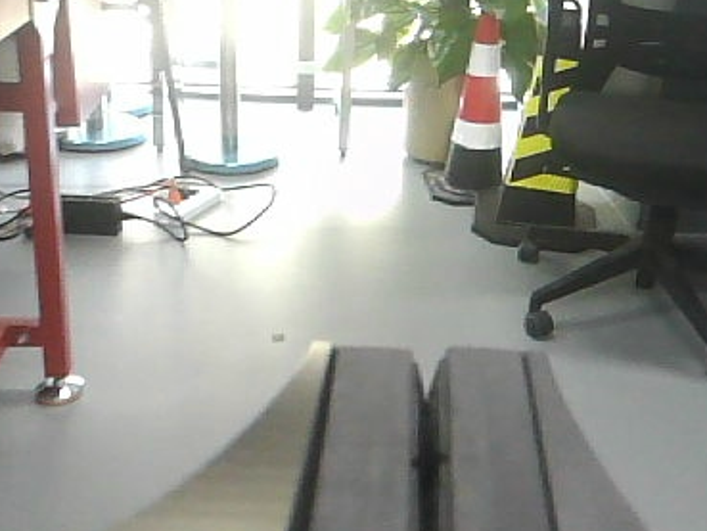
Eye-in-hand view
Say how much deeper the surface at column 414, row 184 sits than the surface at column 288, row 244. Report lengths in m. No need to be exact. about 0.4 m
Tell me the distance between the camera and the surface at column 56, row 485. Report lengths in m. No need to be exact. about 1.5 m
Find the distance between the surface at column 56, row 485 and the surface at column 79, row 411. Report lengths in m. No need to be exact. about 0.2 m
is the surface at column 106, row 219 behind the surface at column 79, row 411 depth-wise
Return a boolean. true
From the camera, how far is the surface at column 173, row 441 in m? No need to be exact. about 1.6 m
